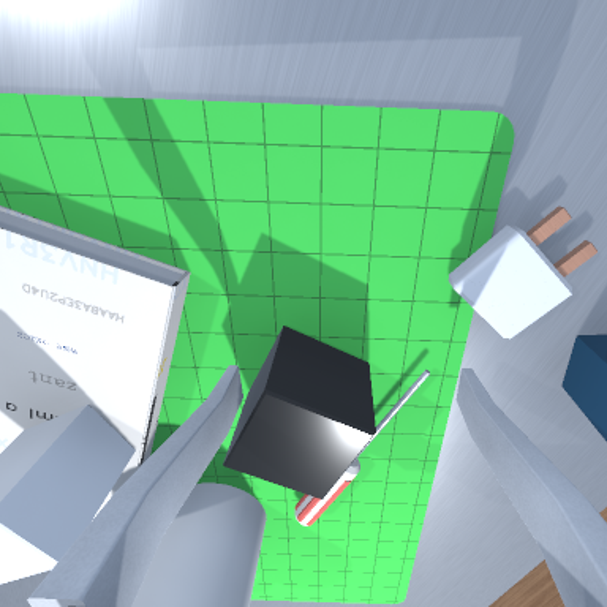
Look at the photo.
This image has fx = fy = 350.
- required lateral move for the mug: left
- TCP line-up move for the screwdriver: 2.0 cm left; 11.7 cm down
- end effector aim correction toward the book: 14.7 cm left; 1.6 cm up
- lateral correction for the block @ [32, 500]: 13.4 cm left
- distance camera to the block @ [32, 500]: 15.1 cm
- gripper-frame vertical shift to the mug: 12.1 cm down
- the block @ [304, 416] from fingertips, gripper axes: 1.8 cm left; 0.3 cm down; 1.9 cm back
- left-right and up-down from the gripper's centerline to the plug: 7.5 cm right; 4.7 cm up
